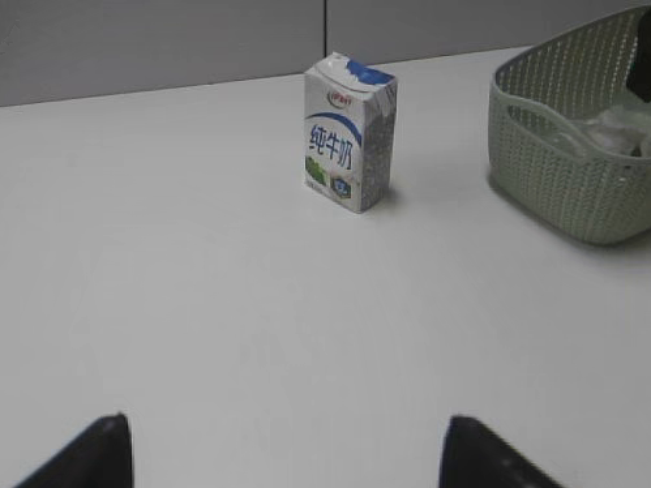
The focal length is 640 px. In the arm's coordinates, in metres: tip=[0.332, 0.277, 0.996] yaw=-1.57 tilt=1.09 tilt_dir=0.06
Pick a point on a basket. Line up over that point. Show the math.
Basket: at (585, 171)
Going straight down, the gripper lands: below the image
Gap right in the image ≈ 0.180 m
Gap up in the image ≈ 0.281 m
Image right, in the arm's axes = (cos(yaw), sin(yaw)) = (cos(-1.57), sin(-1.57)) = (0.001, -1.000)
Image up, in the arm's axes = (-sin(yaw), cos(yaw)) = (1.000, 0.001)
Move = gap right · image right + gap up · image up = 0.180 · (0.001, -1.000) + 0.281 · (1.000, 0.001) = (0.281, -0.180) m
Target = tip + move = (0.332, 0.277) + (0.281, -0.180) = (0.613, 0.097) m
Distance to move = √(0.281² + (-0.180)²) = 0.334 m
Lined up before the move (within 0.02 m)? 0.334 ≥ 0.02, so no
